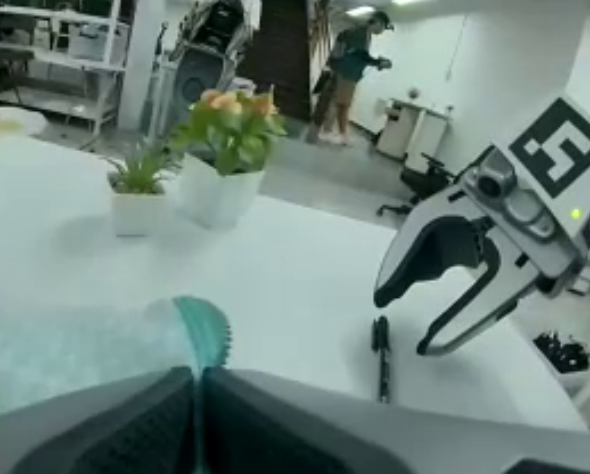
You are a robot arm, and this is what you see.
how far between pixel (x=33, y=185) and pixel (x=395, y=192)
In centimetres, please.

379.7 cm.

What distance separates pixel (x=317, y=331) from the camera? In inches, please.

11.0 in.

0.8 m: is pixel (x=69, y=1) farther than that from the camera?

Yes.

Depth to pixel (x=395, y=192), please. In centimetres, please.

381.1 cm.

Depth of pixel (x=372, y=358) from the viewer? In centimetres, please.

27.5 cm.

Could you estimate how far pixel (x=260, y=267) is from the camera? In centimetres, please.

33.0 cm.

